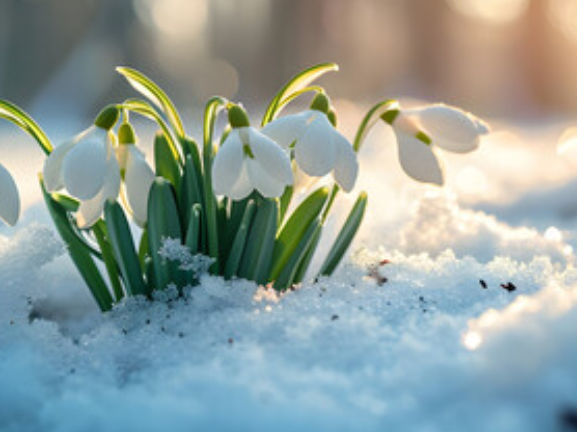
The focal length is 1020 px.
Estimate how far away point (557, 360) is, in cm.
21.7
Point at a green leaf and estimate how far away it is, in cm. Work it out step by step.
Location: (77, 252)
Edge pixels: (40, 179), (108, 310)
Size in pixels = √((108 - 40)² + (310 - 179)²) = 148 px
Physical size ≈ 4.3 cm
Distance from the camera = focal length × physical size / size in pixels = 1020 × 4.3 / 148 = 29.6 cm
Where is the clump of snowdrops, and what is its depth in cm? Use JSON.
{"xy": [191, 185], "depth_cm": 29.2}
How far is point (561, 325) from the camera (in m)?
0.222
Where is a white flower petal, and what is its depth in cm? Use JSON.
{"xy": [1, 190], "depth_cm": 26.4}
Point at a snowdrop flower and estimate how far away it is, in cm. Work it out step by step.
Location: (88, 169)
Edge pixels: (79, 227), (104, 109)
Size in pixels = √((104 - 79)² + (227 - 109)²) = 121 px
Physical size ≈ 3.0 cm
Distance from the camera = focal length × physical size / size in pixels = 1020 × 3.0 / 121 = 25.3 cm
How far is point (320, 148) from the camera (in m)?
0.257
